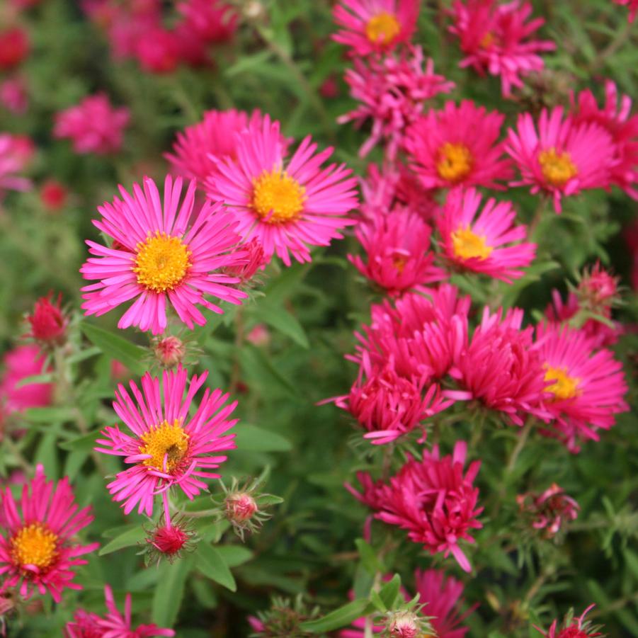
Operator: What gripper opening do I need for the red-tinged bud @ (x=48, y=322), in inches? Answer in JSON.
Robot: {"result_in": 0.4}
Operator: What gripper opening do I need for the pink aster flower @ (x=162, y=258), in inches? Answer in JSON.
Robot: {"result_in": 1.4}
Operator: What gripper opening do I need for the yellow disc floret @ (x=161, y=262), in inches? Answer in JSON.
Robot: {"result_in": 0.5}
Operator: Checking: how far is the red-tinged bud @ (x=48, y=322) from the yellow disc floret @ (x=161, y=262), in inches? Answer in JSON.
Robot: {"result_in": 1.7}
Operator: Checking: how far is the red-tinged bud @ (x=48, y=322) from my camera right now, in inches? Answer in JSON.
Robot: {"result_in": 11.5}
